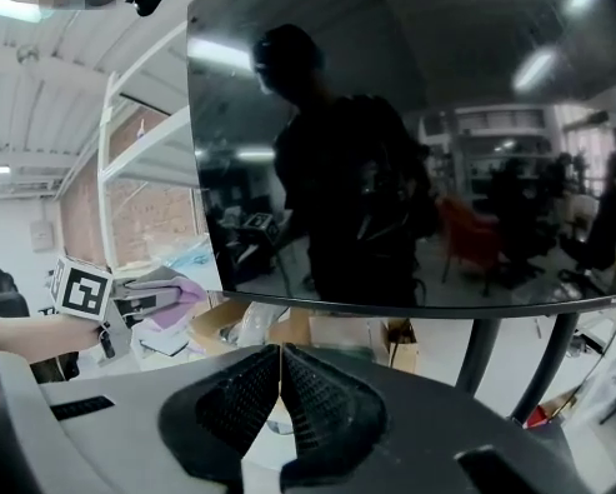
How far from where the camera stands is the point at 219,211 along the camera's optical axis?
11.32 inches

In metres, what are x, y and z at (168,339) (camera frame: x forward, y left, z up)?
(0.631, 0.598, -0.409)

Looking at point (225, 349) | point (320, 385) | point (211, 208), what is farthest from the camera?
point (225, 349)

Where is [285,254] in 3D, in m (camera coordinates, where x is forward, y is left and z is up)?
(0.259, 0.031, -0.010)

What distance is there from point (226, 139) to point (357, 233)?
0.772 feet

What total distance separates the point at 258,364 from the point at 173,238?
0.543 meters

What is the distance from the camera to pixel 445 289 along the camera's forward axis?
18.7cm

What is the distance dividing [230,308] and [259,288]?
1.536ft

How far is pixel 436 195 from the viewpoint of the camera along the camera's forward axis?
0.560 feet

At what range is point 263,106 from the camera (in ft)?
0.702

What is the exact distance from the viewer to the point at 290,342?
21.54 inches

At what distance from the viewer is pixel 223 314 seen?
0.630 m

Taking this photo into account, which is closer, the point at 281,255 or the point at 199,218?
the point at 281,255

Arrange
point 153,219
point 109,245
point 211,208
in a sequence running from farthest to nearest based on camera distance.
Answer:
1. point 153,219
2. point 109,245
3. point 211,208

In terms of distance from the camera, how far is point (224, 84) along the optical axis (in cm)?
22.5

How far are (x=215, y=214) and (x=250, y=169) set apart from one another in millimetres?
105

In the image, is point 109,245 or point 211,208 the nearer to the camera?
point 211,208

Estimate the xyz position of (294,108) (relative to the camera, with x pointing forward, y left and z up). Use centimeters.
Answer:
(20.1, 1.2, 17.0)

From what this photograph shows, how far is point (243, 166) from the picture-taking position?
25.0 cm

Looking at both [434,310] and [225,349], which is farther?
[225,349]

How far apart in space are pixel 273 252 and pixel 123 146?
7.576 ft

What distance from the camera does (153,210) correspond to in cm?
114.6

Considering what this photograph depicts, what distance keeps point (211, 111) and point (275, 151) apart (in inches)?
5.99
